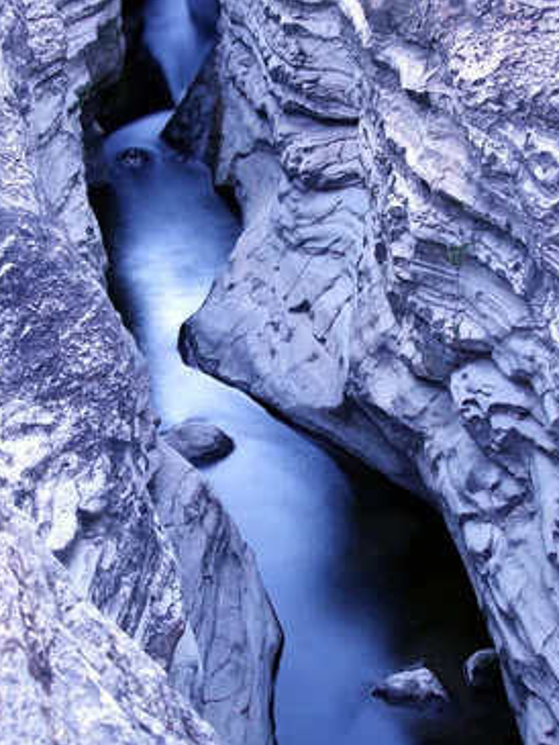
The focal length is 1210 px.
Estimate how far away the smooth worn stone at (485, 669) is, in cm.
651.2
